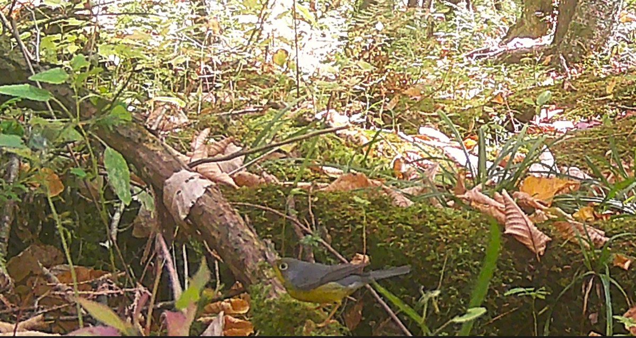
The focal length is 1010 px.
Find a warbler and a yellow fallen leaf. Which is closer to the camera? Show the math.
Warbler: at (327, 280), depth ≈ 84.9 cm
Yellow fallen leaf: at (547, 187), depth ≈ 128.3 cm
Compare the depths: 84.9 < 128.3
Closer: warbler
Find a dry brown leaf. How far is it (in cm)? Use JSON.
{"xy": [523, 227], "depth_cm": 107.1}
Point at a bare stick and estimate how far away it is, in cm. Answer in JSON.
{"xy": [264, 147], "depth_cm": 112.8}
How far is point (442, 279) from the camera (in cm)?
101.8
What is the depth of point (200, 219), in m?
1.02
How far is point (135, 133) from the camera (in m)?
1.12
